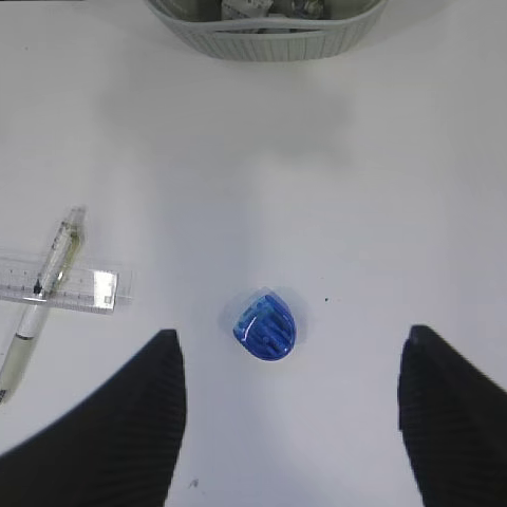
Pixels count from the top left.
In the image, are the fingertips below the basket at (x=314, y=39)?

yes

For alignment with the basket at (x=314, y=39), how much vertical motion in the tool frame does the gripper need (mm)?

51 up

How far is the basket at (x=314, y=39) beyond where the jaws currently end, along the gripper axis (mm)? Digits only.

215

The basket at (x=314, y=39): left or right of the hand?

right

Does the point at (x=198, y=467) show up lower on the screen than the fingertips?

yes

